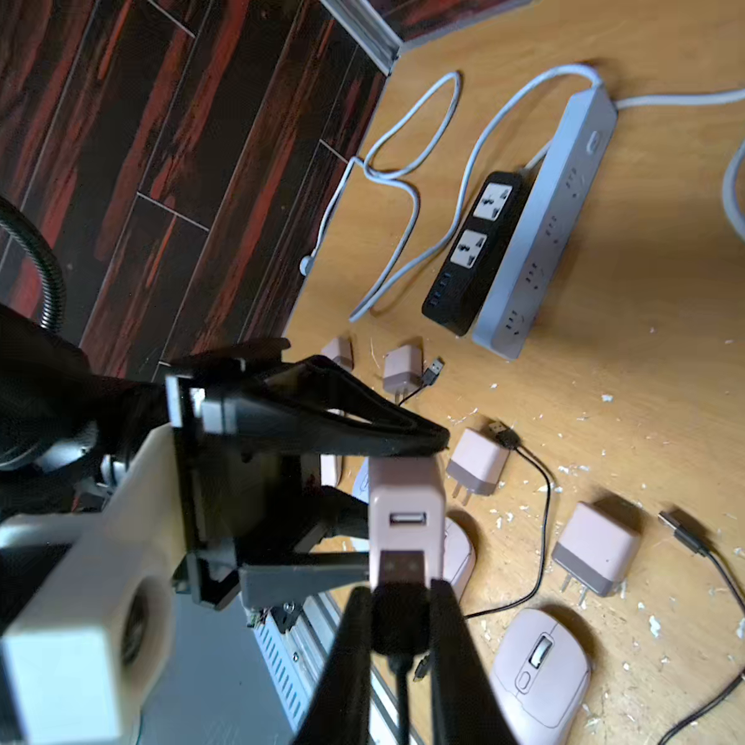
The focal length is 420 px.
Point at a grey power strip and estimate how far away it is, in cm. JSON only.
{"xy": [510, 308], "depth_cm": 36.6}
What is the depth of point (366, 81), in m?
0.783
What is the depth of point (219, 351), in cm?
17.3
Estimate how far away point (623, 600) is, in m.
0.282
